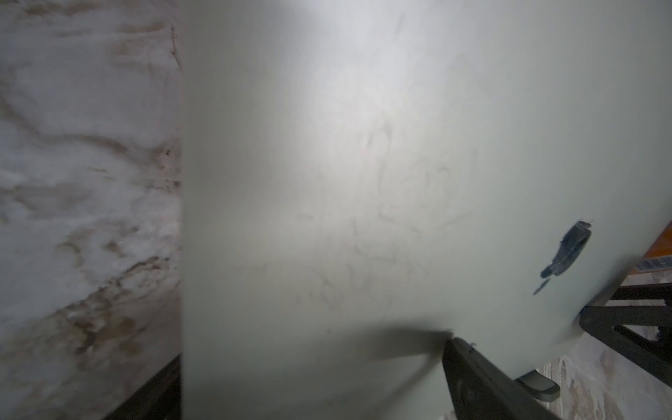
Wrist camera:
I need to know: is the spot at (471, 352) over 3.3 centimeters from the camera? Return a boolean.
true

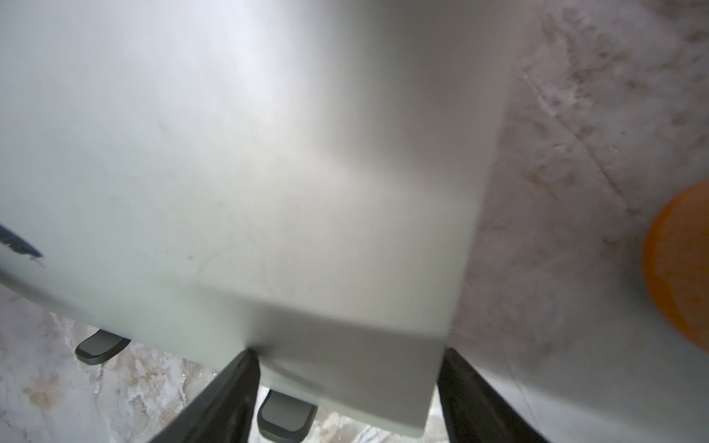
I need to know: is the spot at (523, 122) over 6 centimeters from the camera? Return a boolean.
true

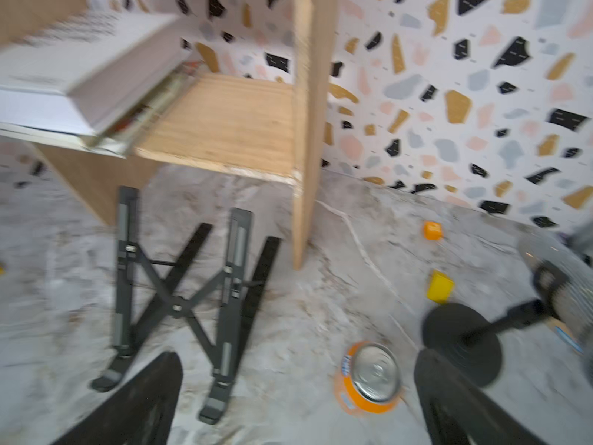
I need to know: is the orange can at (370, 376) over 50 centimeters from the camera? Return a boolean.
false

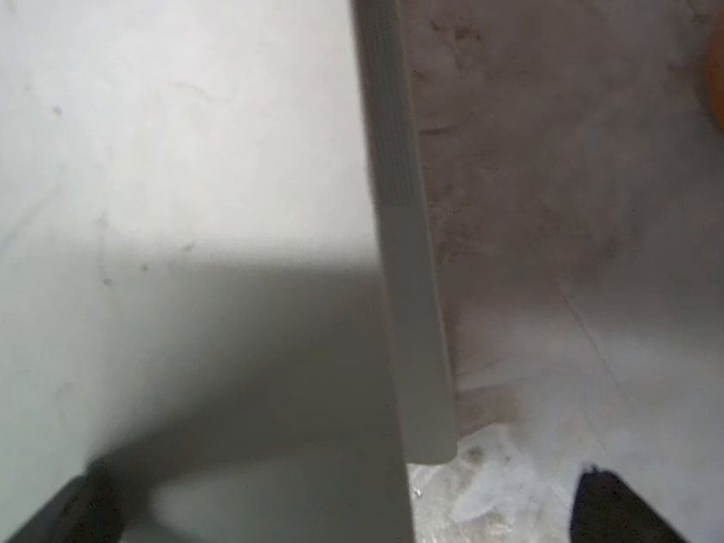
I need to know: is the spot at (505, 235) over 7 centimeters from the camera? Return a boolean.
true

